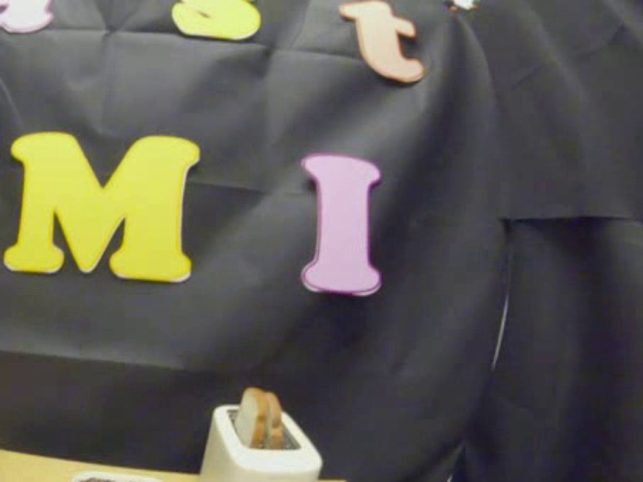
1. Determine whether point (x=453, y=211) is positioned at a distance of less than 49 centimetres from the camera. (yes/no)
No.
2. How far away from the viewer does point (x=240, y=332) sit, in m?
Roughly 0.768 metres.
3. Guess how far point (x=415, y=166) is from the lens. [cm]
Roughly 88.5 centimetres.
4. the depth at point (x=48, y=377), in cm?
Roughly 65.3 centimetres.
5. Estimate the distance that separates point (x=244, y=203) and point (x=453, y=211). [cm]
Roughly 43.1 centimetres.
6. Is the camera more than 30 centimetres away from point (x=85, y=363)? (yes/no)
Yes.
